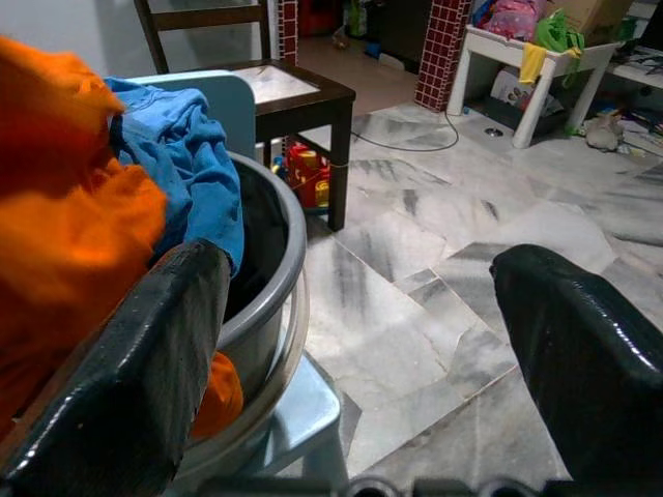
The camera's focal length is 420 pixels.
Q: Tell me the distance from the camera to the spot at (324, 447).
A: 612 mm.
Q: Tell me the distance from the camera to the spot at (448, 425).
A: 852 mm.
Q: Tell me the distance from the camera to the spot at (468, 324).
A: 1046 mm.
